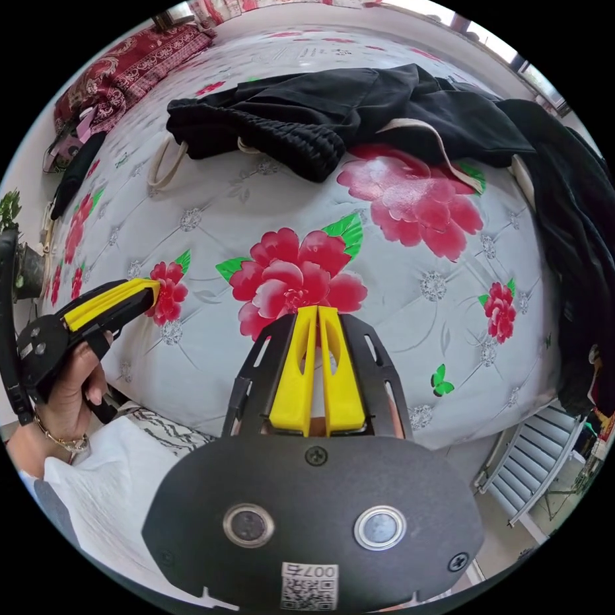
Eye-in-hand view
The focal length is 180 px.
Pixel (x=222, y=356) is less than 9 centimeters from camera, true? No
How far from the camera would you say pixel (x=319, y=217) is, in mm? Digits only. 164
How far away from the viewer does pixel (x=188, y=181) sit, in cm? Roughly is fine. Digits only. 18
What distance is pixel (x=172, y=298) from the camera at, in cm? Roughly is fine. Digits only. 17
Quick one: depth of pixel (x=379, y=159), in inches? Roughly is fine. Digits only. 6
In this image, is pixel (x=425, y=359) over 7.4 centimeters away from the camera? Yes
